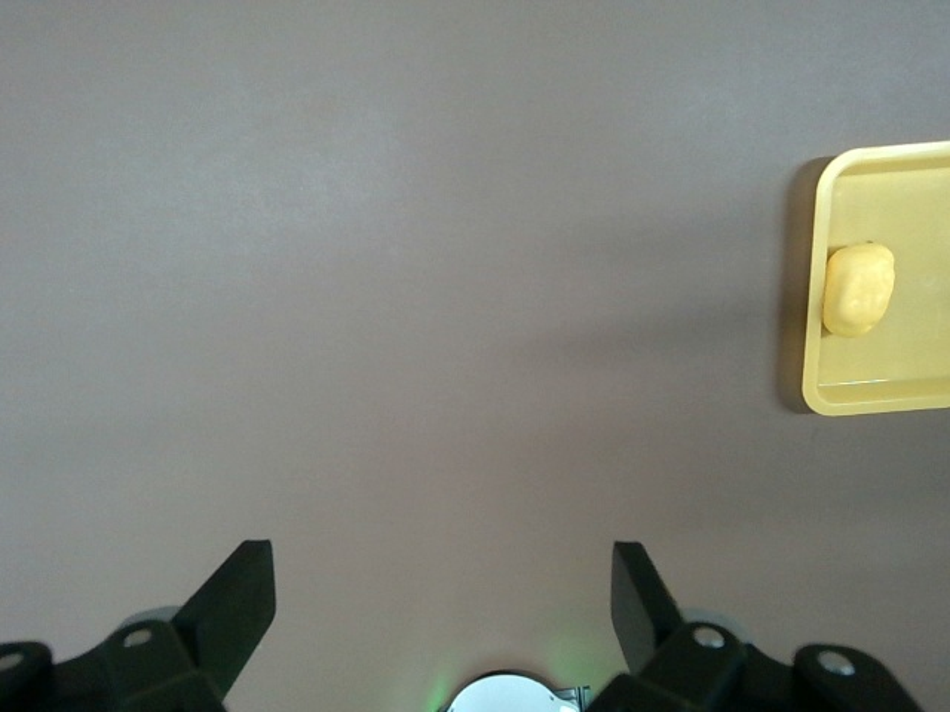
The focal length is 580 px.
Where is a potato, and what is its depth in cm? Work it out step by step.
Pixel: (857, 287)
Endpoints: (853, 338), (863, 243)
Apparent size = √((863 − 853)² + (338 − 243)²) = 96 px
Physical size ≈ 9.1 cm
Depth = focal length × physical size ÷ apparent size = 580 × 9.1 ÷ 96 = 55.0 cm
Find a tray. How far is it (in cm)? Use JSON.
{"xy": [891, 393], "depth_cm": 60.1}
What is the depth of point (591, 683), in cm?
70.9
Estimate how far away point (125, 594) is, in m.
0.686
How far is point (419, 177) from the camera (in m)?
0.554
